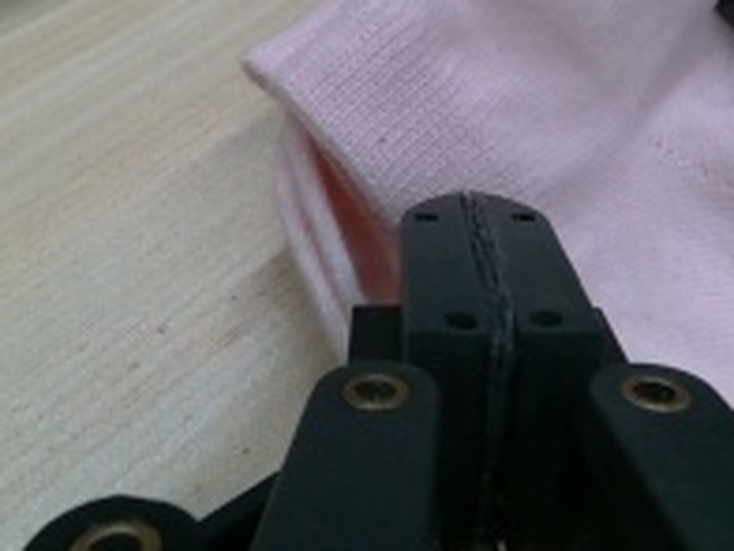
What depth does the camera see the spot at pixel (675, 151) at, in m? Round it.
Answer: 0.11
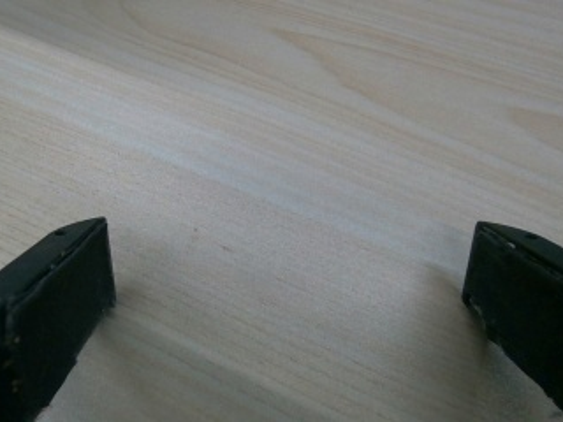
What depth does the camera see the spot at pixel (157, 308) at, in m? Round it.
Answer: 0.10
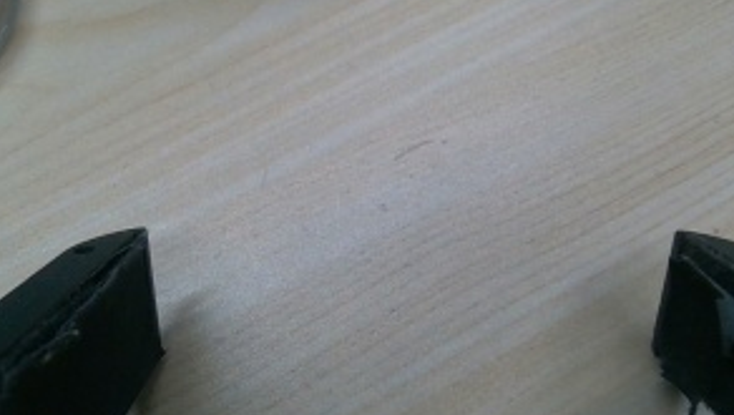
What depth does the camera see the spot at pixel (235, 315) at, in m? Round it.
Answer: 0.10
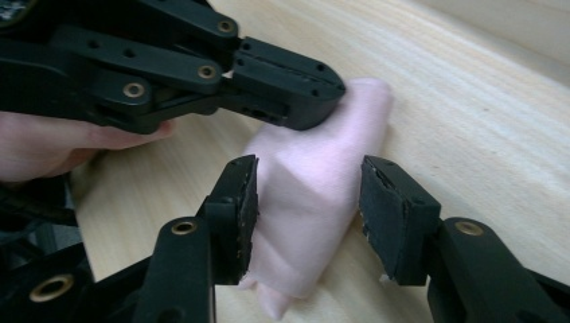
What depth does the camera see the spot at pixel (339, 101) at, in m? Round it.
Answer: 0.10
